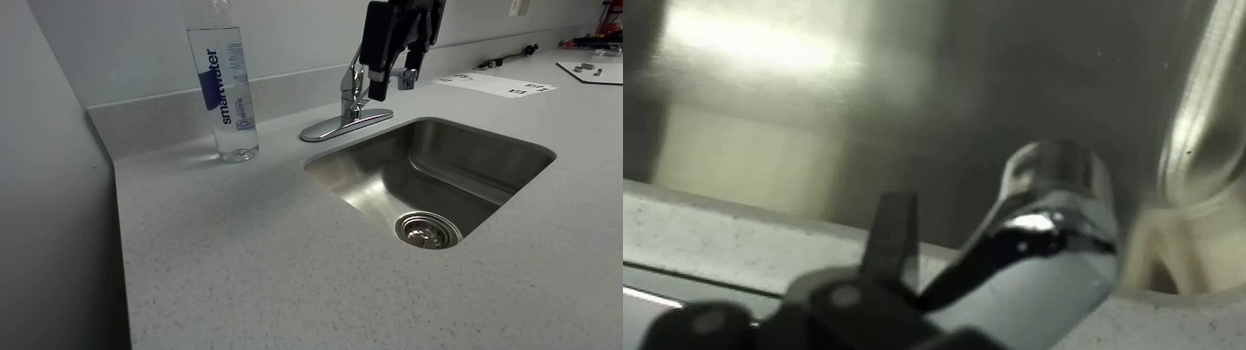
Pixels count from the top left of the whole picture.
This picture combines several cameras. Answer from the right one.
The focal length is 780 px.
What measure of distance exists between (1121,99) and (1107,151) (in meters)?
0.031

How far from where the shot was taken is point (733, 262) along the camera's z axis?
340 mm

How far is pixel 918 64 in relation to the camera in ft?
1.463

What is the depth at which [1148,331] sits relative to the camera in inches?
13.05

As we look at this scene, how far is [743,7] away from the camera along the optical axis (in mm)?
447

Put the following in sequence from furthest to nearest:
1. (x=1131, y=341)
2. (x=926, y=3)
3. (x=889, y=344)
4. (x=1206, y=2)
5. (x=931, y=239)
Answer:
(x=926, y=3) → (x=1206, y=2) → (x=931, y=239) → (x=1131, y=341) → (x=889, y=344)

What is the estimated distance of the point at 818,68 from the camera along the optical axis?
17.84 inches

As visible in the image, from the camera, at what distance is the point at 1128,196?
1.433ft

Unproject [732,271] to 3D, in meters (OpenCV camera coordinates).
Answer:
(-0.086, 0.041, 0.342)

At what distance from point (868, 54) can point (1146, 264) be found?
0.195 meters

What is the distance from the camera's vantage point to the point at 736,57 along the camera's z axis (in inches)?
17.93

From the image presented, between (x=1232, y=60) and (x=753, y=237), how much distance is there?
256mm

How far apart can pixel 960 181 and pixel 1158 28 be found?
138 millimetres

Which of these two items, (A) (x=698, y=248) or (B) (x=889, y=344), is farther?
(A) (x=698, y=248)

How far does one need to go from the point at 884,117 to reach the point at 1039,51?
0.320 ft

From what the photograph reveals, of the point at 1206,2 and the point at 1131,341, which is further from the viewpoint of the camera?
the point at 1206,2

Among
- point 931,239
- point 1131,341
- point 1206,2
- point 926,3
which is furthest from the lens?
point 926,3

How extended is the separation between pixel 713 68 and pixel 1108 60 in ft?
0.746

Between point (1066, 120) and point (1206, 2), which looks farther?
point (1066, 120)

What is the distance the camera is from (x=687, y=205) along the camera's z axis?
0.329m

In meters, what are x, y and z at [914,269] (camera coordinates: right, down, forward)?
(-0.003, 0.017, 0.142)

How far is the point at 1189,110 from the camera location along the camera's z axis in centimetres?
42.1

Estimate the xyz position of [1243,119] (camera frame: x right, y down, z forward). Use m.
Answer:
(0.164, -0.030, 0.404)
